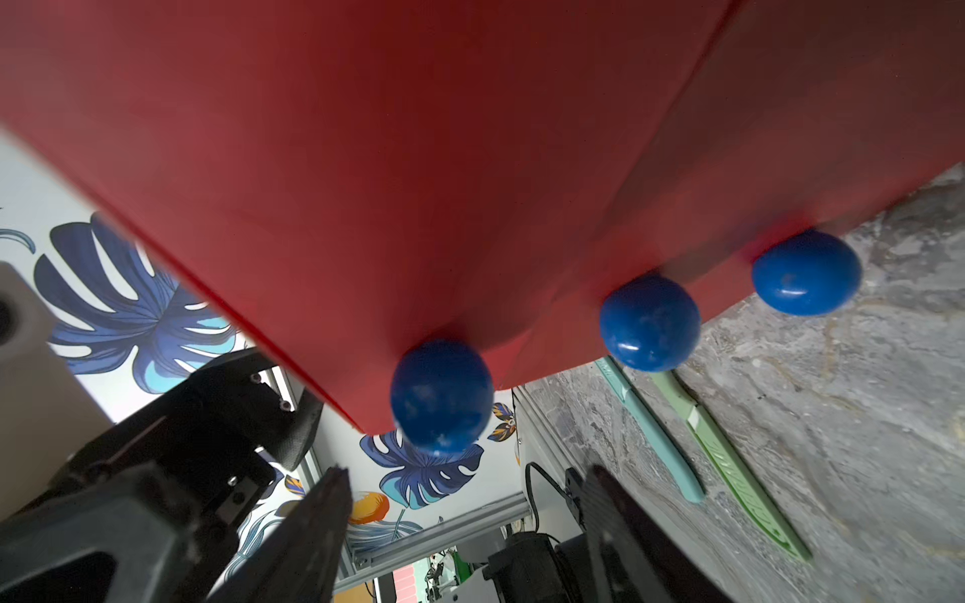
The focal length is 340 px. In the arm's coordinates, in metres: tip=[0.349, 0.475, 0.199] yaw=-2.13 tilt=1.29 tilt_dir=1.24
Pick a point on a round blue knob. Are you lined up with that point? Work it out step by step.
Round blue knob: pixel (648, 312)
Going straight down, the gripper lands at: (915, 344)
Offset right in the image ≈ -0.019 m
Offset up in the image ≈ 0.030 m
Image right, in the arm's axes = (cos(yaw), sin(yaw)) = (cos(-2.13), sin(-2.13)) = (-0.531, -0.848)
Image up, in the arm's axes = (-sin(yaw), cos(yaw)) = (0.848, -0.531)
Move = offset right × image right + offset up × image up = -0.019 × (-0.531, -0.848) + 0.030 × (0.848, -0.531) = (0.036, 0.000) m
Goal = tip + move = (0.349, 0.475) + (0.036, 0.000) = (0.385, 0.475) m
Length of the move = √(0.036² + 0.000²) = 0.036 m
Lined up (within 0.02 m)? 0.036 ≥ 0.02, so no
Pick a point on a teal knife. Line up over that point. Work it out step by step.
Teal knife: pixel (661, 444)
Going straight down, the gripper lands at: (915, 344)
Offset right in the image ≈ -0.052 m
Offset up in the image ≈ -0.164 m
Image right, in the arm's axes = (cos(yaw), sin(yaw)) = (cos(-2.13), sin(-2.13)) = (-0.531, -0.848)
Image up, in the arm's axes = (-sin(yaw), cos(yaw)) = (0.848, -0.531)
Move = offset right × image right + offset up × image up = -0.052 × (-0.531, -0.848) + (-0.164) × (0.848, -0.531) = (-0.111, 0.131) m
Goal = tip + move = (0.349, 0.475) + (-0.111, 0.131) = (0.238, 0.606) m
Length of the move = √((-0.111)² + 0.131²) = 0.172 m
Lined up already (within 0.02 m)? 0.172 ≥ 0.02, so no
